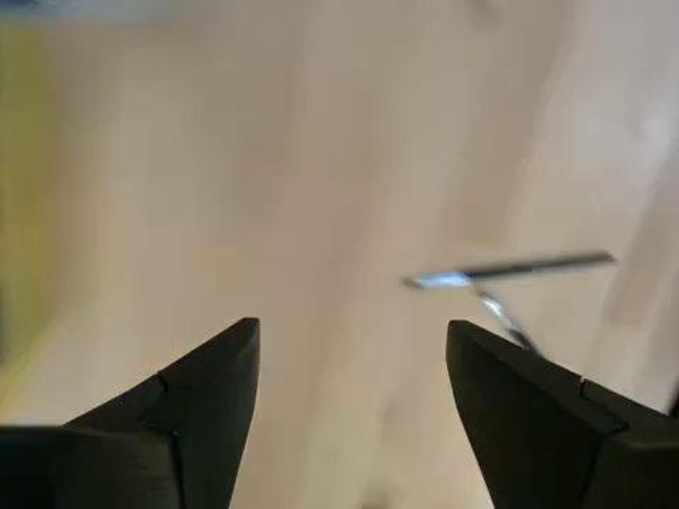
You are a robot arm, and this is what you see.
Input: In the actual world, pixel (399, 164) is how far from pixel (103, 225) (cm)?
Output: It's about 16.7 cm.
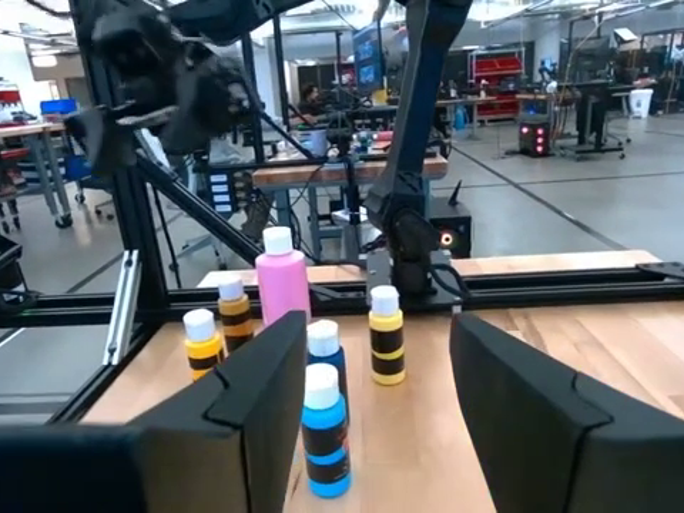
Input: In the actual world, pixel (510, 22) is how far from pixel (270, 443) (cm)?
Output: It's about 603.6 cm.
